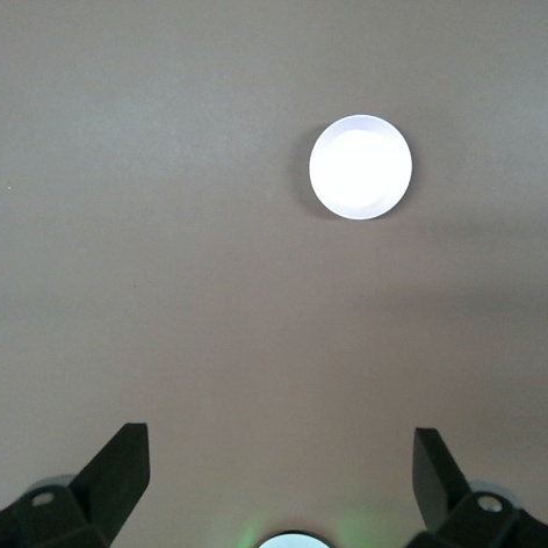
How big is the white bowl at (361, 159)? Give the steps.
Real size ~ 12.4 cm
Opposite edges: (361, 115), (361, 218)
Size in pixels = 218 - 115 = 103 px
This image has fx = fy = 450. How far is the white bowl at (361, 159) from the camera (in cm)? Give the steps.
Distance = focal length * real size / size in pixels = 450 * 12.4 / 103 = 54.2 cm
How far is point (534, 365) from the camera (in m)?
0.614
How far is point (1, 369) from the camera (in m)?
0.654
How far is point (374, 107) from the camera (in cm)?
55.4
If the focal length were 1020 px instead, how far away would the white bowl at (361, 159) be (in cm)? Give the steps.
Distance = focal length * real size / size in pixels = 1020 * 12.4 / 103 = 122.8 cm
